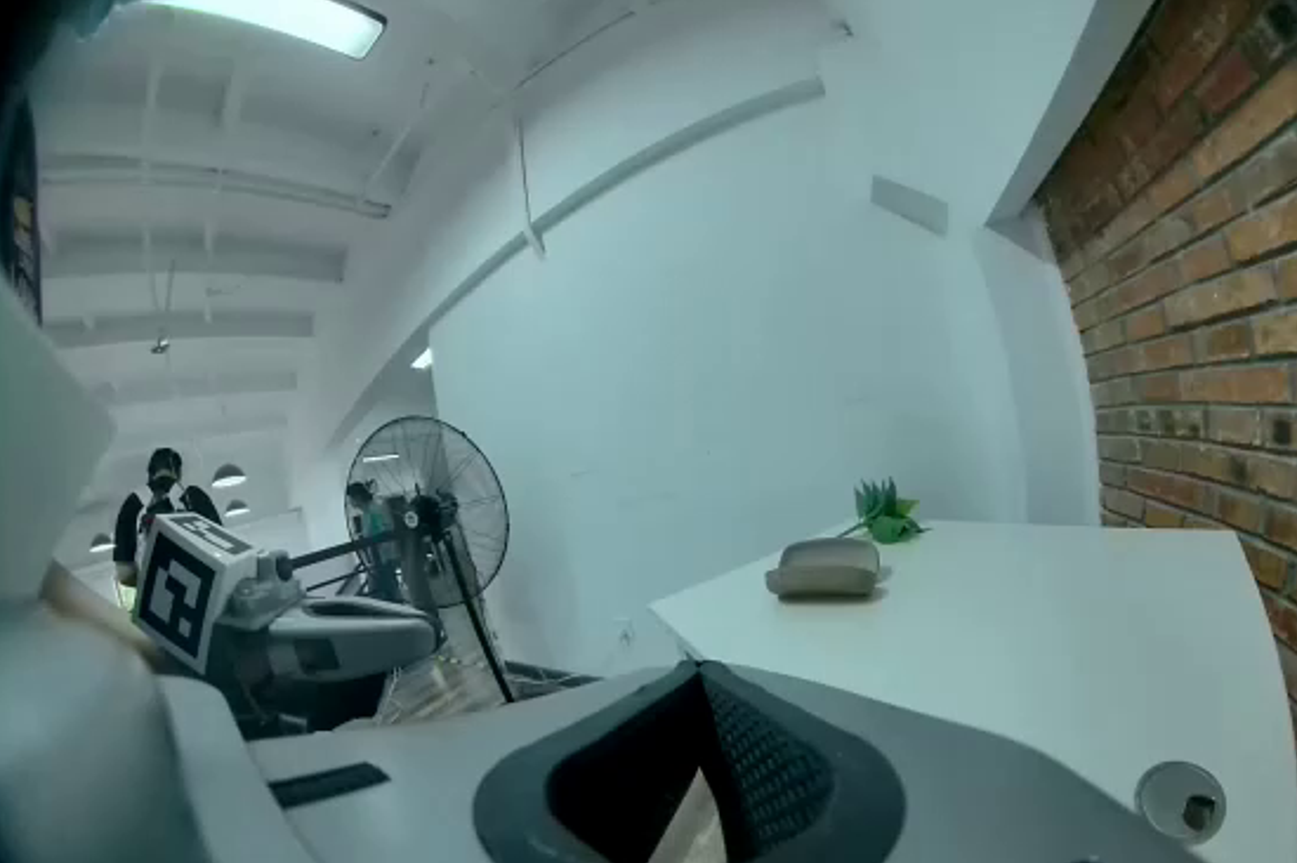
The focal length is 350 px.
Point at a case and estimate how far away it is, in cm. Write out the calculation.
Pixel: (828, 567)
Opposite edges: (777, 568), (880, 568)
Apparent size = 880 − 777 = 103 px
Physical size ≈ 15.3 cm
Distance from the camera = focal length × physical size / apparent size = 350 × 15.3 / 103 = 52.0 cm
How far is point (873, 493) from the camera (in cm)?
72.6
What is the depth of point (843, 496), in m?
1.00
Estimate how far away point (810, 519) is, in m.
1.05
